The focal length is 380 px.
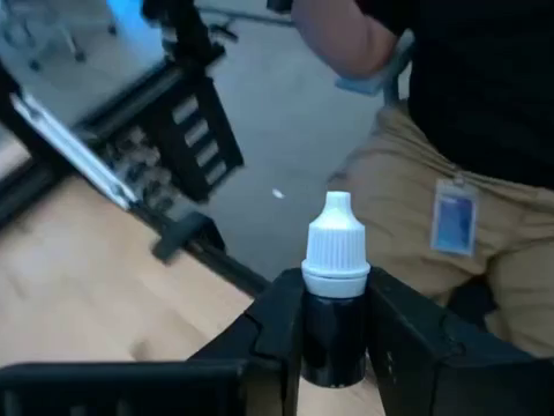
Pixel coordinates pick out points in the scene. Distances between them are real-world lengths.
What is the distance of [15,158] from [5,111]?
0.132 metres

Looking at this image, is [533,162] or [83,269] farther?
[533,162]

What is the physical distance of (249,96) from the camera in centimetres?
174.3

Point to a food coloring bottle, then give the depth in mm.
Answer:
(334,303), 88 mm

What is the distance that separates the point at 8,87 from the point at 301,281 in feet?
1.352

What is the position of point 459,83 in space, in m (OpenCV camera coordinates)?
(0.247, -0.167, 0.492)

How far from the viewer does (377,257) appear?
20.08 inches

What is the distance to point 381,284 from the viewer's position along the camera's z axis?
9.0 cm

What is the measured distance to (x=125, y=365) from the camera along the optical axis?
36mm

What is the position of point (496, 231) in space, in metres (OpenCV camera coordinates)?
(0.313, 0.034, 0.514)

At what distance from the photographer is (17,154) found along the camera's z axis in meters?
0.494

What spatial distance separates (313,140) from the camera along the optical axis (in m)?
1.449

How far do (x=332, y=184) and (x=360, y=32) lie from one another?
0.230 metres

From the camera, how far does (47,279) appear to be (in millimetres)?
368

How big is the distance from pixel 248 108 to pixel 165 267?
56.32 inches

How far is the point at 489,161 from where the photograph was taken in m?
0.518

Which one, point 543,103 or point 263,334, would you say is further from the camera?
point 543,103

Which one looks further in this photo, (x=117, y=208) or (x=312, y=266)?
(x=117, y=208)
